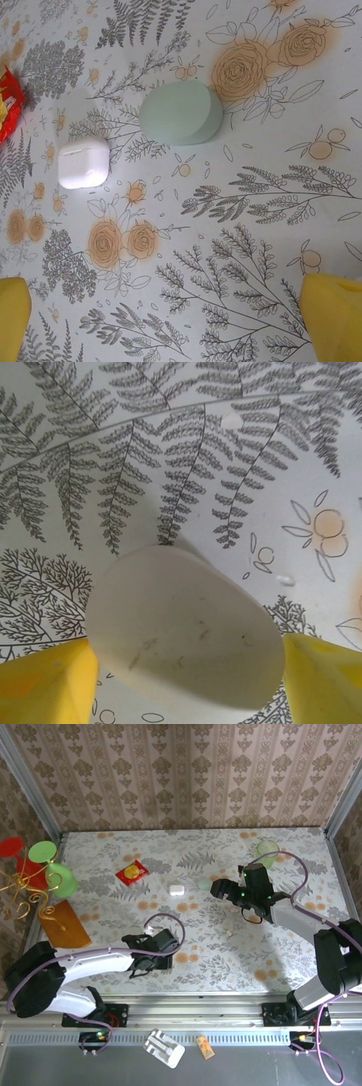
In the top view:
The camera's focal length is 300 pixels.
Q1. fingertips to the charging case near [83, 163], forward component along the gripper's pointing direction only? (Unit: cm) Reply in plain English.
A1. In the gripper's forward direction, the gap from the tips to the charging case near [83, 163] measures 16.8 cm.

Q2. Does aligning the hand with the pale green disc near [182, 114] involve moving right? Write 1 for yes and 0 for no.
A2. 1

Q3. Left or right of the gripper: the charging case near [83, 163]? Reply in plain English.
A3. Horizontally, the charging case near [83, 163] is offset from the gripper to the left.

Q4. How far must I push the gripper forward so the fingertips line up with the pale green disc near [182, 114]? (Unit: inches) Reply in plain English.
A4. Depth-wise, along the approach, the pale green disc near [182, 114] lies in front of the fingers by 5.0 in.

